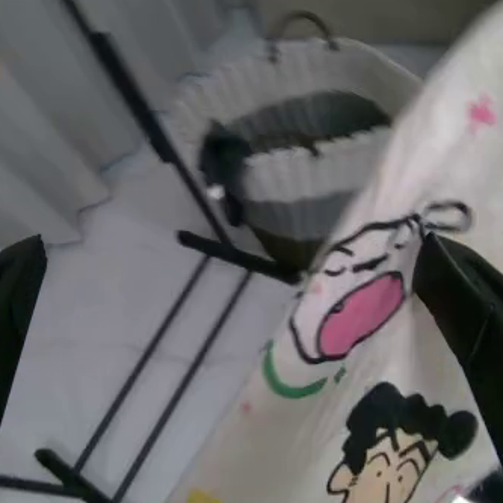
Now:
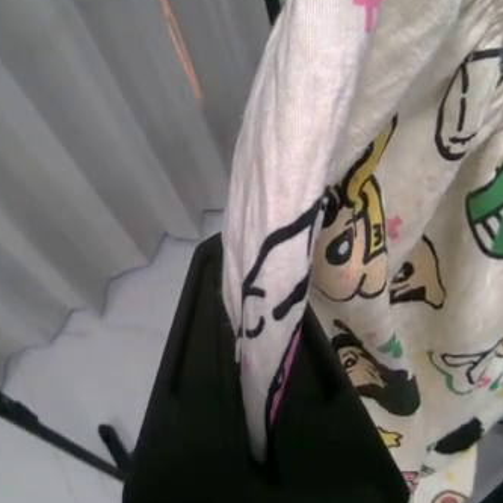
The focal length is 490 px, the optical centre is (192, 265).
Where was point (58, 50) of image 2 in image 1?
out of view
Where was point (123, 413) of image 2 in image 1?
[55, 431]
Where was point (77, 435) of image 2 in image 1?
[15, 470]
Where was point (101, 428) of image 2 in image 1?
[37, 453]
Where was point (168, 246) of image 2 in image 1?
[54, 255]
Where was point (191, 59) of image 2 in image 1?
[13, 61]
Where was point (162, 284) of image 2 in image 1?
[58, 294]
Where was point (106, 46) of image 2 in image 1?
out of view
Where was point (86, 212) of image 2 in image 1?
out of view
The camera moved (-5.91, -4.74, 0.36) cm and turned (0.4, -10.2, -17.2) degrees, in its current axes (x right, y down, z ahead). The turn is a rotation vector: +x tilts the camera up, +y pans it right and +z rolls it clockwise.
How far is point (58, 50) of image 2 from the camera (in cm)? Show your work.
Match in image 1: out of view, so can't triangulate
Depth ≈ 115.1 cm
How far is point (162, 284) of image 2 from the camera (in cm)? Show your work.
Match in image 1: (58, 294)
Lens distortion: small
Without the rotation = (58, 294) rotated by (-0.4, 10.2, 17.2) degrees = (144, 270)
Parallax in x = 144 - 162 = -18 px
Pixels from centre = 144 - 192 = -48 px
Depth = (focal length · move right - pixels from centre · move ahead) / parallax = (490 · (-5.91) - (-48) · 0.36) / (-18) = (-2895.9 - (-17.28)) / (-18) = -2878.62 / (-18) = 159.9 cm
